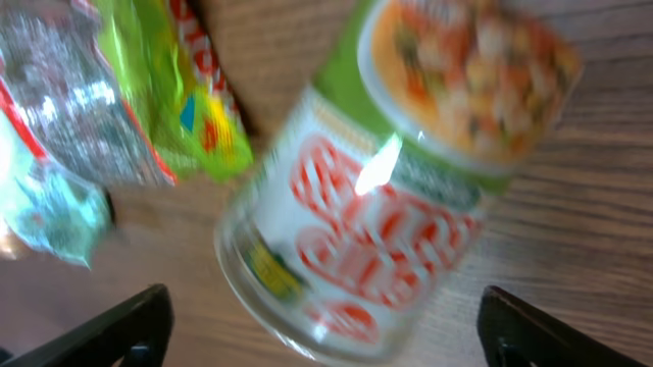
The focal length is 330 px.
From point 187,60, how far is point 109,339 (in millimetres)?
144

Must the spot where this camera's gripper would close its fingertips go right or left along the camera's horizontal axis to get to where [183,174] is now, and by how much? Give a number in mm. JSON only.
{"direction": "left", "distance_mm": 80}

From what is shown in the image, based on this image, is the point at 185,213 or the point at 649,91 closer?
the point at 649,91

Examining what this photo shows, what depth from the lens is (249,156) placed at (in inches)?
6.91

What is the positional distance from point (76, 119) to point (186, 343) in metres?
0.230

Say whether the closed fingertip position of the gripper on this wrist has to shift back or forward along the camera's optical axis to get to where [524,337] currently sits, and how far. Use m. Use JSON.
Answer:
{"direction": "back", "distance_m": 0.021}

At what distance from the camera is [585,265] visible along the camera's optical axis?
0.147 m

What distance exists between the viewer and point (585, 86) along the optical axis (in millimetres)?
125

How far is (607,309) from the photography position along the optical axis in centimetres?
15.0

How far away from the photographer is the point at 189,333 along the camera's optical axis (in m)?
0.309

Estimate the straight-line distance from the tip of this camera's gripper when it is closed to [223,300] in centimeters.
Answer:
20.0

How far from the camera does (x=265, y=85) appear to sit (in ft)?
0.595

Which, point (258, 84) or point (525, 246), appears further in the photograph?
point (258, 84)

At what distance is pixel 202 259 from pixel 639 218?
0.855 feet

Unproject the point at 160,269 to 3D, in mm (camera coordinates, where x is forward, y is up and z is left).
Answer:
(290, -77, 144)

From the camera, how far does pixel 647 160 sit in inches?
4.94

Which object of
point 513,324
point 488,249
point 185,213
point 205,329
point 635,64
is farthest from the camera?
point 205,329

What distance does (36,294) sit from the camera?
0.435 metres

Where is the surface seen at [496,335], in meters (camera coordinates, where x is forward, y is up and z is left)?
(0.085, -0.040, -0.045)

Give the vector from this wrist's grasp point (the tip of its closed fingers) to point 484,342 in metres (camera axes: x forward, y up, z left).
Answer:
(-0.003, -0.010, -0.045)

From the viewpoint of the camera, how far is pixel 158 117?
0.168 metres

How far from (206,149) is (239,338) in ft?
0.597

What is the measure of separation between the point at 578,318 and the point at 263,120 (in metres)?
0.189

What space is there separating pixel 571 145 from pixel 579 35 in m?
0.042

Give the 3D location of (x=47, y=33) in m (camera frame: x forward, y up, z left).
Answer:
(0.175, 0.080, 0.148)

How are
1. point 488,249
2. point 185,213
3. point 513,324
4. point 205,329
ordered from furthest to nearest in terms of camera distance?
point 205,329 → point 185,213 → point 488,249 → point 513,324

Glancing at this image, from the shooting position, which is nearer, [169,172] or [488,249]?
[488,249]
